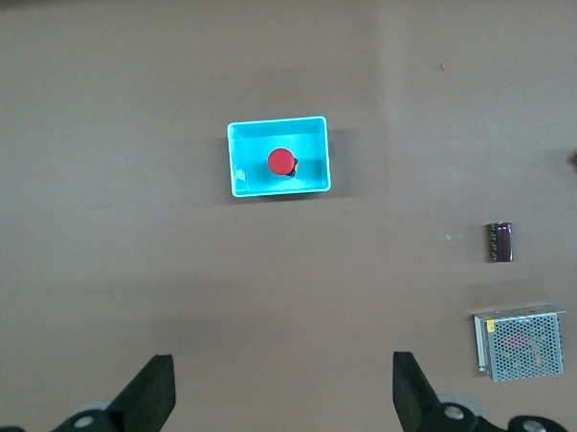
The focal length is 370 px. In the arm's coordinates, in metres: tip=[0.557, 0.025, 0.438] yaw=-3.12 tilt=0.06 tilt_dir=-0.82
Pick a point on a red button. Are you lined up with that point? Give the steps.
Red button: at (281, 161)
Where the gripper would land: (314, 248)
Error right in the image ≈ -0.041 m
Error up in the image ≈ 0.134 m
Image right, in the arm's axes = (cos(yaw), sin(yaw)) = (cos(-3.12), sin(-3.12)) = (-1.000, -0.022)
Image up, in the arm's axes = (-sin(yaw), cos(yaw)) = (0.022, -1.000)
Move = error right × image right + error up × image up = -0.041 × (-1.000, -0.022) + 0.134 × (0.022, -1.000) = (0.044, -0.133) m
New position = tip + move = (0.557, 0.025) + (0.044, -0.133) = (0.601, -0.108) m
Distance to move = √(0.044² + (-0.133)²) = 0.140 m
Lined up (within 0.02 m)? 0.140 ≥ 0.02, so no
